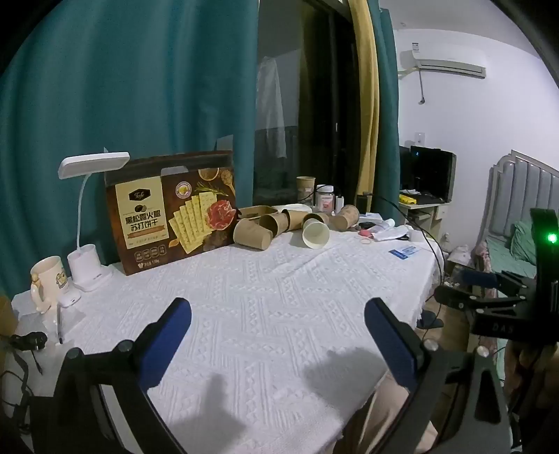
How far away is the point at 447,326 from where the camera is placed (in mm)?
1065

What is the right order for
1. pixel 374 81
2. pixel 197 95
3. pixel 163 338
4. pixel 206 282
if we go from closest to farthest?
pixel 163 338, pixel 206 282, pixel 197 95, pixel 374 81

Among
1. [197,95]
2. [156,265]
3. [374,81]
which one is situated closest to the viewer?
[156,265]

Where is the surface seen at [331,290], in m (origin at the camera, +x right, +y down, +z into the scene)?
(0.106, 0.101, 0.399)

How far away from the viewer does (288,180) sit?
4.881 ft

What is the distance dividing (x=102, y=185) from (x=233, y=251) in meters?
0.41

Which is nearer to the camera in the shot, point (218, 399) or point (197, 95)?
point (218, 399)

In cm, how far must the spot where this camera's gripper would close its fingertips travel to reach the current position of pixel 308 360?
18.1

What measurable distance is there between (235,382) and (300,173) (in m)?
1.39

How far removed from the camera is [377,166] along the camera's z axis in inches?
44.31

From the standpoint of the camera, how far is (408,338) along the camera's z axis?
68 millimetres

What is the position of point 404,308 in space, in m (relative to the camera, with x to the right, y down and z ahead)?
(0.236, 0.130, 0.332)

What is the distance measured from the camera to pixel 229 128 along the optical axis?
1.901 feet

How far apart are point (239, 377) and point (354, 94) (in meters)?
1.44

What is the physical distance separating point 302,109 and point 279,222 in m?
1.09

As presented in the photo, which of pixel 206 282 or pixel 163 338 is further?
pixel 206 282

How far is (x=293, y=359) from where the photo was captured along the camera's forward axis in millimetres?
254

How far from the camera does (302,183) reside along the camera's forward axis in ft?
2.69

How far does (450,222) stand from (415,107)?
125.7 centimetres

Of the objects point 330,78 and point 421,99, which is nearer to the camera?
point 330,78

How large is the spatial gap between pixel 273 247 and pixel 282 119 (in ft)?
4.00

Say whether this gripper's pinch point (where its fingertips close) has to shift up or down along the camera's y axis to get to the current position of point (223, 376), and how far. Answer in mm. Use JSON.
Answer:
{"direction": "down", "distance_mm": 138}

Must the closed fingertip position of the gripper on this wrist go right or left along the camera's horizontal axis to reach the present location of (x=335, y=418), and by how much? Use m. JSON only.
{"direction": "right", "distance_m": 0.064}

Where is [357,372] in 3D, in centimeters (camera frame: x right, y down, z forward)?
(10.5, 17.4, 22.5)

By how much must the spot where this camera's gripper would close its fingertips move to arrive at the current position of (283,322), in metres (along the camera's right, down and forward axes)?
(0.010, 0.098, 0.191)

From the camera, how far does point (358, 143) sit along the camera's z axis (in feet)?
3.56

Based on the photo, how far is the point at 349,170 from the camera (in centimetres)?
121.6
